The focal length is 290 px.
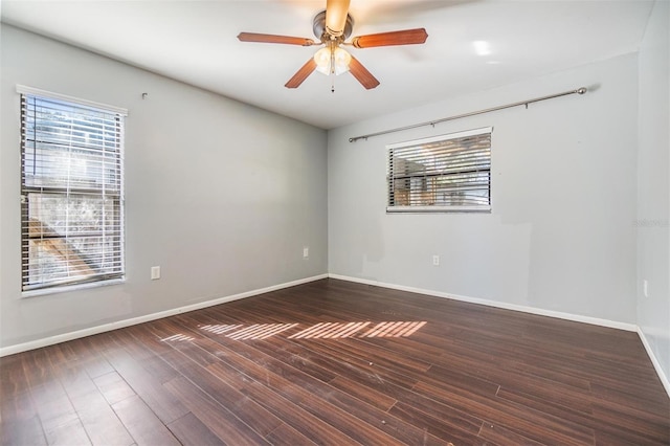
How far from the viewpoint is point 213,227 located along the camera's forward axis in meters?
3.38

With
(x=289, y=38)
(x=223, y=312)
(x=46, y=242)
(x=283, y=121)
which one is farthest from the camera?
(x=283, y=121)

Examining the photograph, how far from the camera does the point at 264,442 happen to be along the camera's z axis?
1.34 meters

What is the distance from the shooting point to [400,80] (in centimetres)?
303

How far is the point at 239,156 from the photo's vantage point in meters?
3.63

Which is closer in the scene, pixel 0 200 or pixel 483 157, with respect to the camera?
pixel 0 200

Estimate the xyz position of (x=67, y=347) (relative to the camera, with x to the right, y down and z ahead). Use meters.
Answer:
(-2.07, 0.96, 2.28)

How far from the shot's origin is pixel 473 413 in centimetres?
152

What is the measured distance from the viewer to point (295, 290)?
158 inches

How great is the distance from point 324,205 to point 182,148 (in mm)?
2262

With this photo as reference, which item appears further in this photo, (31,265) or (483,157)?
(483,157)

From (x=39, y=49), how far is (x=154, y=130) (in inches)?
35.8

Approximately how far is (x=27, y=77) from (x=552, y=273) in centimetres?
480

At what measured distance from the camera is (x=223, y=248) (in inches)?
137

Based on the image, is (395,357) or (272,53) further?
(272,53)

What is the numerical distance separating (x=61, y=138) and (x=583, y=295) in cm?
476

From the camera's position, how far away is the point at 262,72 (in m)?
2.87

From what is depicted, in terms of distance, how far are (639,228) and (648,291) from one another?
59 centimetres

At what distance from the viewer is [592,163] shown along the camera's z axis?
271 cm

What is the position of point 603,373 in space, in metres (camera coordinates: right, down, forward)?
(1.73, 0.97, 1.90)

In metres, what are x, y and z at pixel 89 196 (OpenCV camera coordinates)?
(-2.11, -0.23, 2.53)

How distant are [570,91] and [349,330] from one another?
10.00 feet

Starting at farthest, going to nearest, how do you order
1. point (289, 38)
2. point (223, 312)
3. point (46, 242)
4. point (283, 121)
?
point (283, 121) → point (223, 312) → point (46, 242) → point (289, 38)
